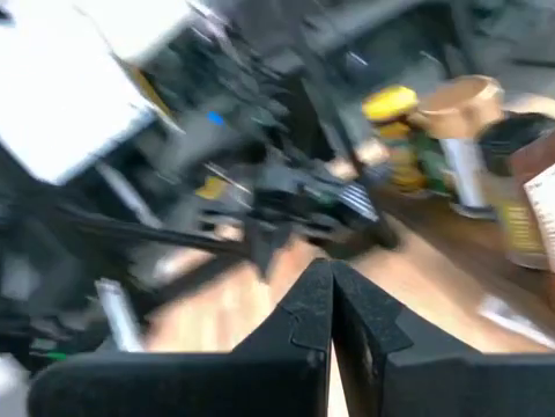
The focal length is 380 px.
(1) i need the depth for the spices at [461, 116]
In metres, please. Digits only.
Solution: 0.283
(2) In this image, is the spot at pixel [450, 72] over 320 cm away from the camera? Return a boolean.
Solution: false
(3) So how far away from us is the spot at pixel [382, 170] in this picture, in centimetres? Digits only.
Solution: 48.9
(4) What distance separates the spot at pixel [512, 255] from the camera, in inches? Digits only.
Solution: 10.8
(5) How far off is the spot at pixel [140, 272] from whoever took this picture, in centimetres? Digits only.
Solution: 74.3
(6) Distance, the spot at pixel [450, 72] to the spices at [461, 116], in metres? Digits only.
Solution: 2.471
